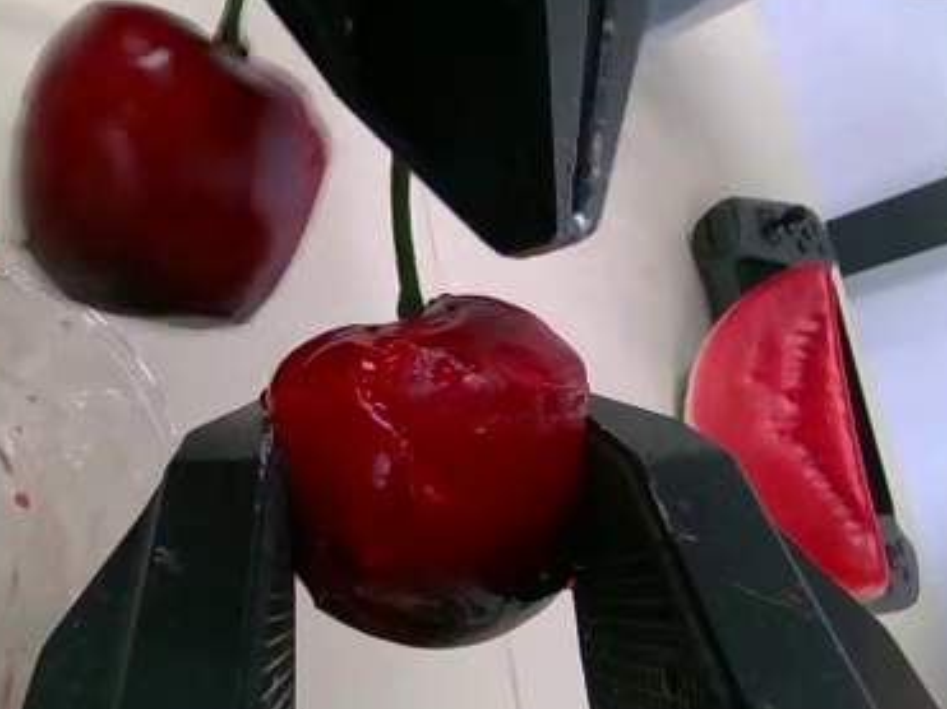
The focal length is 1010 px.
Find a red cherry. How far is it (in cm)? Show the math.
Location: (430, 432)
Edge pixels: (415, 317), (470, 642)
Size in pixels = √((470 − 415)² + (642 − 317)²) = 330 px
True size ≈ 2.8 cm
Depth = focal length × true size / size in pixels = 1010 × 2.8 / 330 = 8.6 cm
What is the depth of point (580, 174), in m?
0.074
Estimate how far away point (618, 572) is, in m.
0.077
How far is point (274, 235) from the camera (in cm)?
9.6
